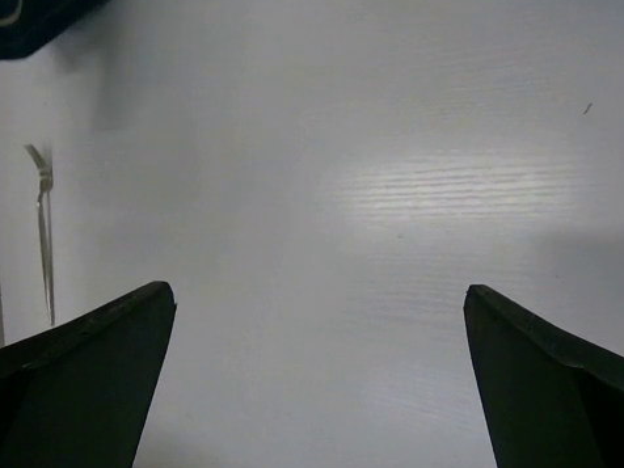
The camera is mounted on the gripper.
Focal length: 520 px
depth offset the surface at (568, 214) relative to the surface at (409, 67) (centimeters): -5.2
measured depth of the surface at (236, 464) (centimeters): 47.7
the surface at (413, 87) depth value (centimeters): 34.0
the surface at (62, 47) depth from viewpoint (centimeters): 59.5
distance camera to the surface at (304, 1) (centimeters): 38.7
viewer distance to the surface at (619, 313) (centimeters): 27.8
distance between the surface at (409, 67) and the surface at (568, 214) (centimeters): 14.0
